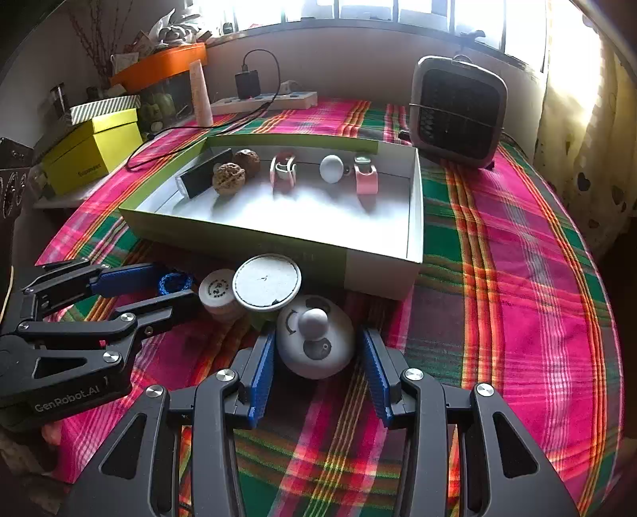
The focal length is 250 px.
> From the camera, how far is the grey fan heater near (456, 115)?
[A] 4.5 inches
[B] 8.2 inches
[C] 27.5 inches
[D] 15.0 inches
[B] 8.2 inches
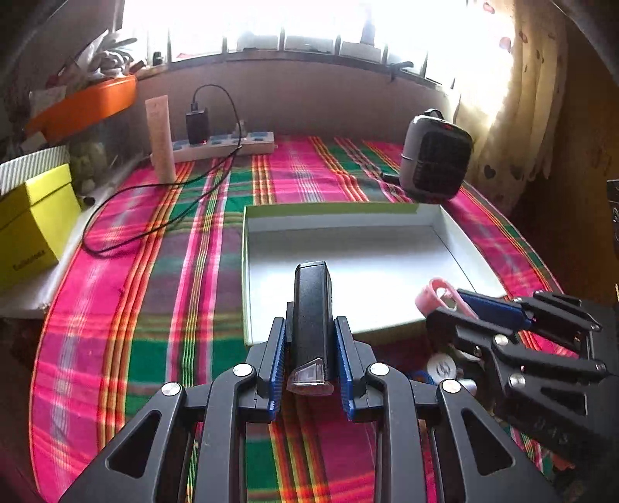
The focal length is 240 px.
> From the camera, how far is the tray near (464, 247)?
[A] 14.1 inches
[B] 9.3 inches
[C] 32.2 inches
[D] 21.3 inches
[B] 9.3 inches
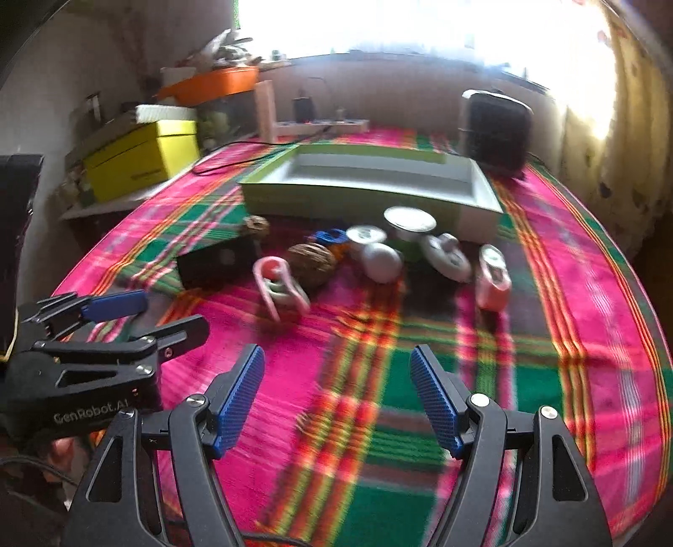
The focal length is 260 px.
> From the camera, how far is the black block near (216, 263)?
[A] 6.9 inches
[B] 4.1 inches
[C] 19.0 inches
[D] 11.4 inches
[A] 6.9 inches
